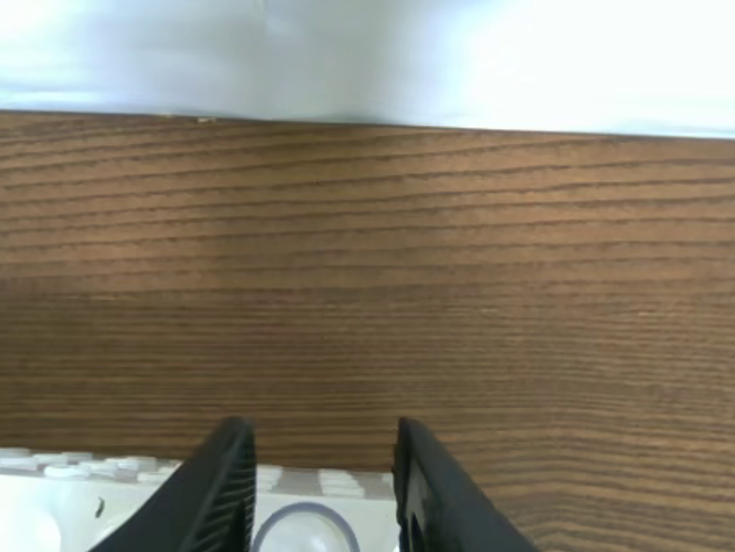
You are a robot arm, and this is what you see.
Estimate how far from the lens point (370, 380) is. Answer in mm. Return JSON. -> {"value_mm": 217}
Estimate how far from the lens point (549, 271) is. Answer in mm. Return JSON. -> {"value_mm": 241}
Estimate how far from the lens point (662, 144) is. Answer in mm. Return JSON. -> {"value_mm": 266}
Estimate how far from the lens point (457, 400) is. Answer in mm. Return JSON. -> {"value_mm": 220}
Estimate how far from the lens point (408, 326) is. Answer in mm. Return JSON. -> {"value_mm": 226}
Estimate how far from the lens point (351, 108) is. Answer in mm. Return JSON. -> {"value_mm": 243}
